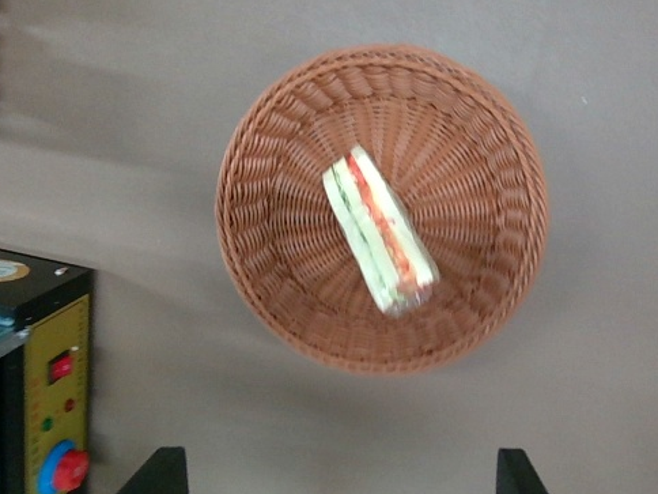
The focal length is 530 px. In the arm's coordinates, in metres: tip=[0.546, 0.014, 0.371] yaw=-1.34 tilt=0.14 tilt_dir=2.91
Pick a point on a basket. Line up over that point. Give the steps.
Basket: pixel (450, 144)
Spot straight below the gripper: (388, 257)
Gap right in the picture ≈ 0.053 m
Gap up in the picture ≈ 0.084 m
Picture right, in the arm's axes = (cos(yaw), sin(yaw)) = (cos(-1.34), sin(-1.34)) = (0.229, -0.973)
Picture up, in the arm's axes = (-sin(yaw), cos(yaw)) = (0.973, 0.229)
Move = gap right × picture right + gap up × picture up = 0.053 × (0.229, -0.973) + 0.084 × (0.973, 0.229) = (0.094, -0.032) m
Goal = tip + move = (0.546, 0.014) + (0.094, -0.032) = (0.640, -0.018) m
Length of the move = √(0.094² + (-0.032)²) = 0.099 m
Lined up before the move (within 0.02 m)? 0.099 ≥ 0.02, so no
